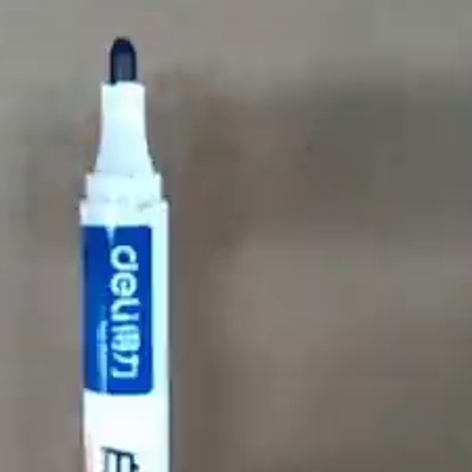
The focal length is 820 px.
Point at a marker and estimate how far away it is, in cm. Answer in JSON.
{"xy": [122, 212], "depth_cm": 12.8}
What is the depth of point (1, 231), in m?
0.171
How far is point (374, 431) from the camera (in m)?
0.181
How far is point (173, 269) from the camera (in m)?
0.173
